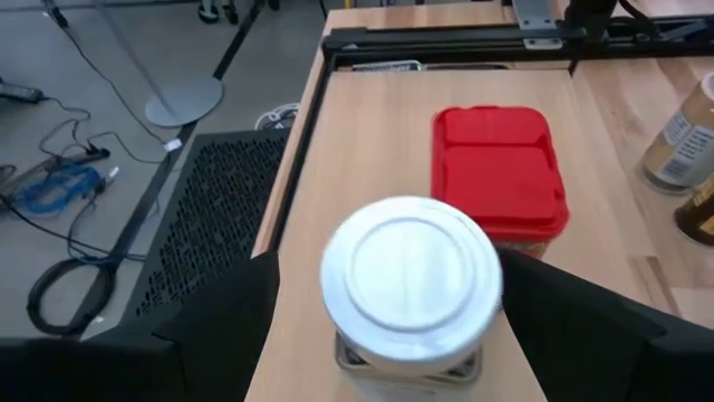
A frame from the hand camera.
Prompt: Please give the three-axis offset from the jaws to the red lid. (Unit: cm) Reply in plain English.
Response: I can touch the red lid with my fingertips by moving 4.1 centimetres right, 1.9 centimetres up and 3.3 centimetres forward.

